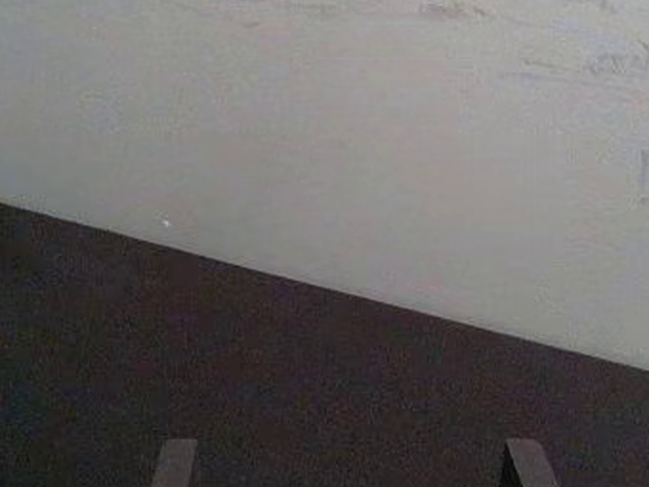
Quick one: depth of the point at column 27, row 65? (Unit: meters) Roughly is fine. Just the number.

0.44

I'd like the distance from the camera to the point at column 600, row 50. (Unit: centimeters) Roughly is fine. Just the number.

35

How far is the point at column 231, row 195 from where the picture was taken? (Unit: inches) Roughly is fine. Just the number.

17

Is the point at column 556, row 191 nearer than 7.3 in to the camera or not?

nope

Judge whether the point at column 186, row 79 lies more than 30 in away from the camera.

nope

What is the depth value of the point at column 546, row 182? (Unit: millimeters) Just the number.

383

